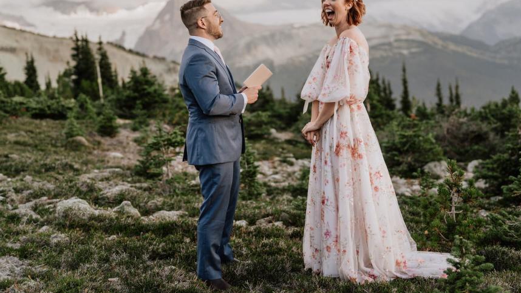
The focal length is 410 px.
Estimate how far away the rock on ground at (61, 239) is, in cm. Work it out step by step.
Edge pixels: (49, 240), (69, 238)
Physical size ≈ 26.4 cm
Size in the image = √((69 - 49)² + (240 - 238)²) = 20 px
Depth = focal length · physical size / size in the image = 410 · 26.4 / 20 = 541.2 cm
